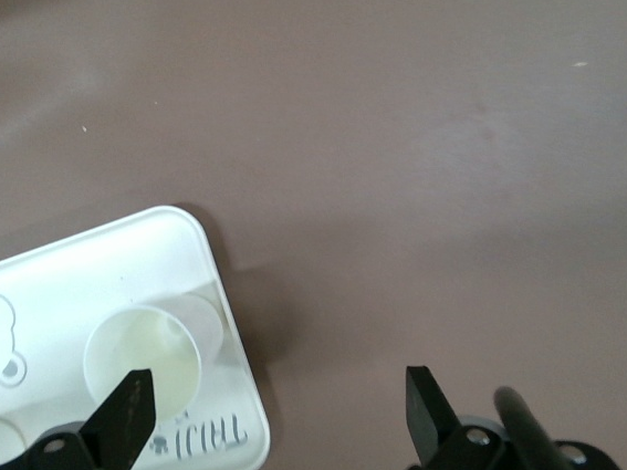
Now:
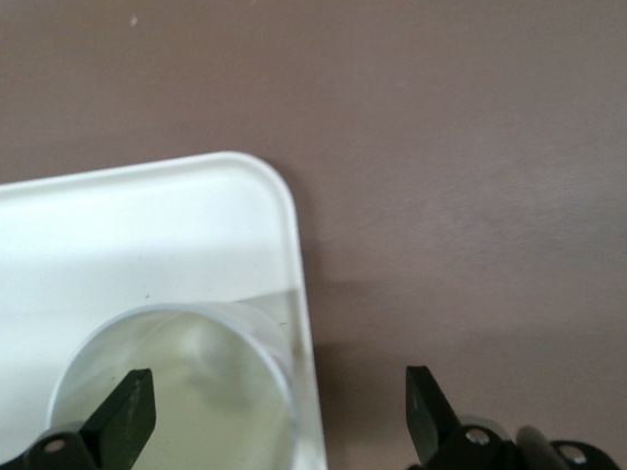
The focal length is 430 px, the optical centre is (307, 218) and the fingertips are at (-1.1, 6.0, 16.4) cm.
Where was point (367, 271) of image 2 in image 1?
[261, 260]
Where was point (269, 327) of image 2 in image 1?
[204, 307]
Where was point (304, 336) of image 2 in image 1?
[226, 307]
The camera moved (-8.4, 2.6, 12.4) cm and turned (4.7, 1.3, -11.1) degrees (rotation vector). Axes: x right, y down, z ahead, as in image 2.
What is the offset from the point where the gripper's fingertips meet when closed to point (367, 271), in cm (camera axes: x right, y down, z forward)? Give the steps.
Match in image 1: (261, 260)
Lens distortion: small
Without the rotation = (261, 260) rotated by (-4.7, -1.3, 11.1) degrees = (240, 285)
Shift in x = 240 - 367 = -127 px
Pixels from centre = 240 - 307 = -67 px
Depth = (focal length × move right - pixels from centre × move ahead) / shift = (430 × (-8.4) - (-67) × 12.4) / (-127) = (-3612 - (-830.8)) / (-127) = -2781.2 / (-127) = 21.9 cm
Right of the camera = (x - centre x) × depth / focal length = (367 - 307) × 21.9 / 430 = 3.1 cm
Down from the camera = (y - centre y) × depth / focal length = (271 - 218) × 21.9 / 430 = 2.7 cm
From the fingertips = (right, down, depth) - fingertips = (3.1, 2.7, 21.9) - (-1.1, 6.0, 16.4) = (4.2, -3.3, 5.5) cm
Between the fingers? no
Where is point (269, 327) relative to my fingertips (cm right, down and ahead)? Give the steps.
Match in image 1: (204, 307)
Lens distortion: small
Without the rotation = (204, 307) rotated by (-4.7, -1.3, 11.1) degrees = (173, 322)
Shift in x = 173 - 269 = -96 px
Pixels from centre = 173 - 307 = -134 px
Depth = (focal length × move right - pixels from centre × move ahead) / shift = (430 × (-8.4) - (-134) × 12.4) / (-96) = (-3612 - (-1661.6)) / (-96) = -1950.4 / (-96) = 20.3 cm
Right of the camera = (x - centre x) × depth / focal length = (269 - 307) × 20.3 / 430 = -1.8 cm
Down from the camera = (y - centre y) × depth / focal length = (327 - 218) × 20.3 / 430 = 5.1 cm
From the fingertips = (right, down, depth) - fingertips = (-1.8, 5.1, 20.3) - (-1.1, 6.0, 16.4) = (-0.7, -0.9, 3.9) cm
Between the fingers? no
